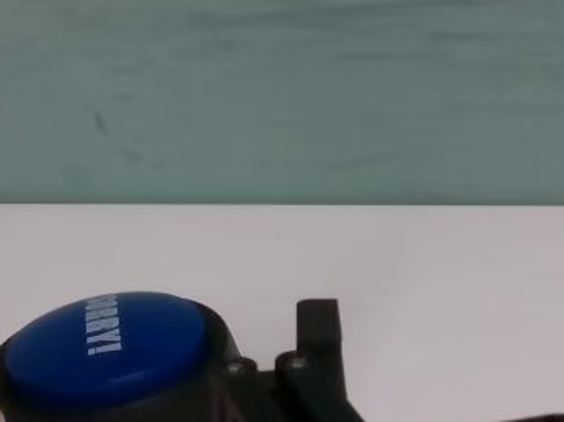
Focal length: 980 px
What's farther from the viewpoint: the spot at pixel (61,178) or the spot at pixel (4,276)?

the spot at pixel (61,178)

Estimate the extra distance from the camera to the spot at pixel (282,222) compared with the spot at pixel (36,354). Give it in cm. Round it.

19 centimetres

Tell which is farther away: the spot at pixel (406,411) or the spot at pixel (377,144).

the spot at pixel (377,144)

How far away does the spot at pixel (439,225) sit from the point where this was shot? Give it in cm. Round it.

47 centimetres

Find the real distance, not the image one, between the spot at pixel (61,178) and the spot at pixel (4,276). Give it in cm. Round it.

10 centimetres

